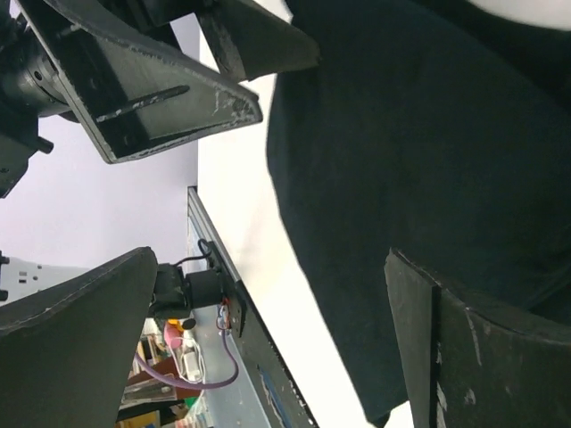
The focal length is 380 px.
The segment joining the folded black cloth at (442, 152) and the spot at pixel (480, 188) has a length of 3.0cm.
The camera sees the spot at pixel (153, 200) at a depth of 87.3cm.
The camera's distance to the folded black cloth at (442, 152) comes out to 21.2cm.
The estimated distance from the spot at pixel (20, 207) to the spot at pixel (153, 200) is 25.8cm.
